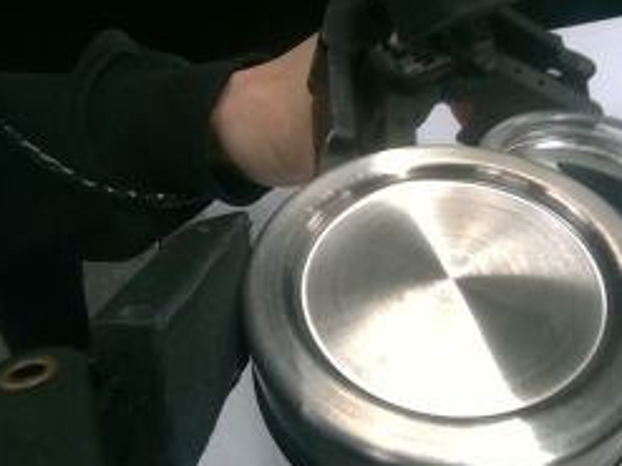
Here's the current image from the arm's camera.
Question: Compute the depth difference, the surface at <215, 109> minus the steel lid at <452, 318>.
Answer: Along the optical axis, the surface at <215, 109> is offset behind the steel lid at <452, 318> by 173 mm.

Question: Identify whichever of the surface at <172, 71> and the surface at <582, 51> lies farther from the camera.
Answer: In this photo, of the surface at <172, 71> and the surface at <582, 51>, the more distant one is the surface at <582, 51>.

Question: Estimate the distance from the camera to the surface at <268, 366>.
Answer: The camera's distance to the surface at <268, 366> comes out to 78 mm.

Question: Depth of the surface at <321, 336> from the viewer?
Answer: The surface at <321, 336> sits 80 mm from the camera.

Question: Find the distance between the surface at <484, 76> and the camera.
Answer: From where the picture was taken, the surface at <484, 76> is about 193 mm away.

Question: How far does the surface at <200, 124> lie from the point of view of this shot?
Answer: The surface at <200, 124> lies at roughly 253 mm from the camera.

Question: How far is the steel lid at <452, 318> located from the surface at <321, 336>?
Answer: The actual distance between the steel lid at <452, 318> and the surface at <321, 336> is close to 19 mm.

